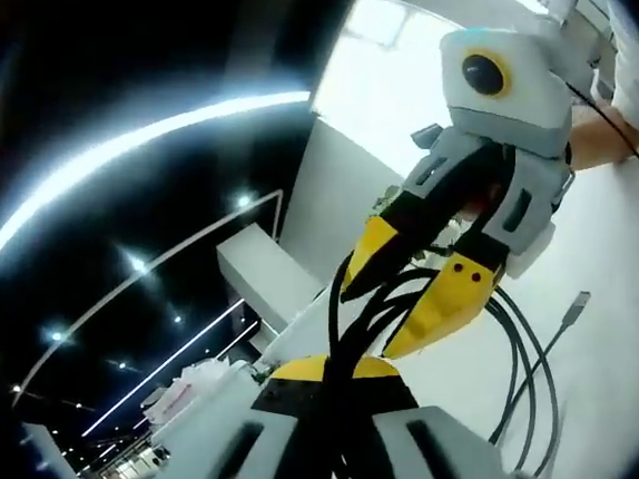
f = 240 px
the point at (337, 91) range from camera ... 246.5 cm.
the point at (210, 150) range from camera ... 224.6 cm.
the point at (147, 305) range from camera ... 279.5 cm.
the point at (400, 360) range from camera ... 43.5 cm.
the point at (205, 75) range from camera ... 151.5 cm.
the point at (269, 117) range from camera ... 252.1 cm.
